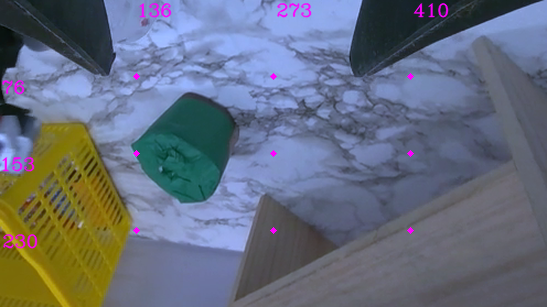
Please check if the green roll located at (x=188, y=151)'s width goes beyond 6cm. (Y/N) Y
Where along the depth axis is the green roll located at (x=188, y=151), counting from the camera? 54.5cm
